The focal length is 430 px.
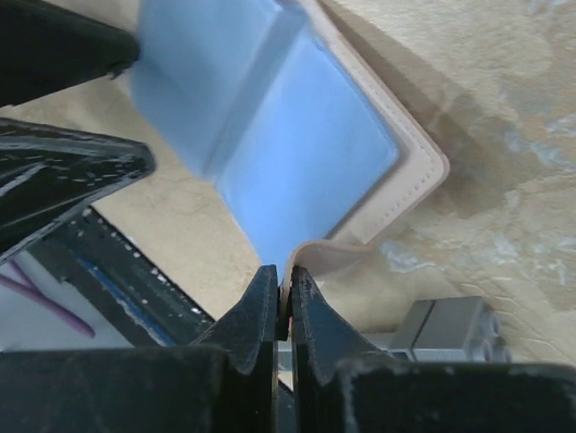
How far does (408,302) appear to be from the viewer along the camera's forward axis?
0.189 meters

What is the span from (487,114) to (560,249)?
0.172 ft

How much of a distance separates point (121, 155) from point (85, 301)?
28.0cm

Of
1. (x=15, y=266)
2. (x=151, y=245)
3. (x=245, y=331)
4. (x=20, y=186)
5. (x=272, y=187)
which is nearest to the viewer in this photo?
(x=245, y=331)

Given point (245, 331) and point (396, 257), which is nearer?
point (245, 331)

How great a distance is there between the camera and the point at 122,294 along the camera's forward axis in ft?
1.100

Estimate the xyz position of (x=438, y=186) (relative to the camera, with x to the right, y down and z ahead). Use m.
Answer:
(0.055, -0.011, 0.157)

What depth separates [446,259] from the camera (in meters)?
0.168

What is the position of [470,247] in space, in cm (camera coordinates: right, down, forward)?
(6.9, 1.2, 16.0)

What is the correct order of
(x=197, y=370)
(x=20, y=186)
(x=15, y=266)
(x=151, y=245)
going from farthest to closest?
(x=15, y=266)
(x=151, y=245)
(x=20, y=186)
(x=197, y=370)

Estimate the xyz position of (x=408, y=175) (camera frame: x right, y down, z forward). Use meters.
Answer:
(0.041, -0.014, 0.146)

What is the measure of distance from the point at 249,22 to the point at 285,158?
0.167 ft

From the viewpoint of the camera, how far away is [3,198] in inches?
5.62

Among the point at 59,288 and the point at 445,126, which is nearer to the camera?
the point at 445,126

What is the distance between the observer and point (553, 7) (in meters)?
0.115

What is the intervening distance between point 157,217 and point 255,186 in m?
0.107

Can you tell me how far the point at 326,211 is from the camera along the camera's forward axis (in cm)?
16.6

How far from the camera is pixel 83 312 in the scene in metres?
0.396

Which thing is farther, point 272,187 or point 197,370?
point 272,187

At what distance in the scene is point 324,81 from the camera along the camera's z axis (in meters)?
0.150

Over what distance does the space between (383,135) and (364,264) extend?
0.070m

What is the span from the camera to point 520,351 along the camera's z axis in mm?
168

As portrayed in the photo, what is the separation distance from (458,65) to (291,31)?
0.057m
